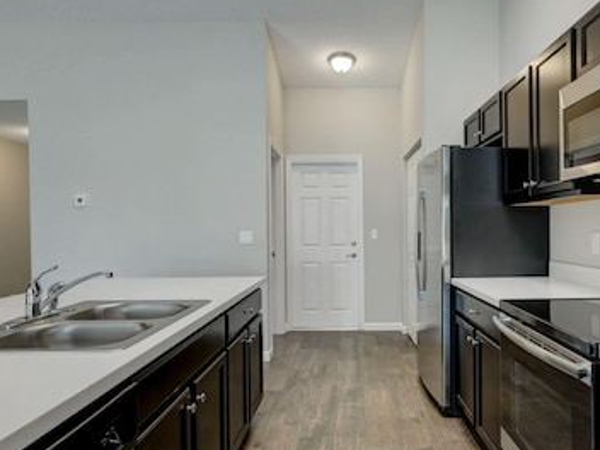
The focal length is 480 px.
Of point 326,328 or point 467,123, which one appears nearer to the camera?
point 467,123

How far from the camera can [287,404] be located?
329 cm

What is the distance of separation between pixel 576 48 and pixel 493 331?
1.25 m

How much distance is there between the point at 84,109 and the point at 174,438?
360 centimetres

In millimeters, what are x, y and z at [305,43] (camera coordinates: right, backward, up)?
(82, -4640, 1731)

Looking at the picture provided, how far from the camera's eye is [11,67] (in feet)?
14.6

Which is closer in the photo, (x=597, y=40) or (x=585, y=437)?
(x=585, y=437)

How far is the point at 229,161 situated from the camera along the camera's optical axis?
4.24m

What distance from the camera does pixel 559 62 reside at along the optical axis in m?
1.96

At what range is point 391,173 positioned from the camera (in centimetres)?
558

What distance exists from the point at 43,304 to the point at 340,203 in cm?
412

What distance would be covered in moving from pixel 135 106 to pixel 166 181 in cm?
69

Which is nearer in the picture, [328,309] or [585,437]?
[585,437]

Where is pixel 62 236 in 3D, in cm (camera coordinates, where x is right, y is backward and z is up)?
(-201, -437, -10)

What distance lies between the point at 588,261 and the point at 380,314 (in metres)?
3.41

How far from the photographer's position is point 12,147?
7008 mm

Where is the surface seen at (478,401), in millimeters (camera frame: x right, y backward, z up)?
(928, -2373, -913)

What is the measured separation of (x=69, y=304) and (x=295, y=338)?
133 inches

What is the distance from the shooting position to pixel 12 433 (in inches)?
30.6

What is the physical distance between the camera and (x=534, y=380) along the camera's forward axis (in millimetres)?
1552

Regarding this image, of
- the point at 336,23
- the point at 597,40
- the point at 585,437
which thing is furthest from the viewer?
the point at 336,23

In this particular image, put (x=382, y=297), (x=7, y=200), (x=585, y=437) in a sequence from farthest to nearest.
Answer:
(x=7, y=200), (x=382, y=297), (x=585, y=437)

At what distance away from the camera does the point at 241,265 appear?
420 cm
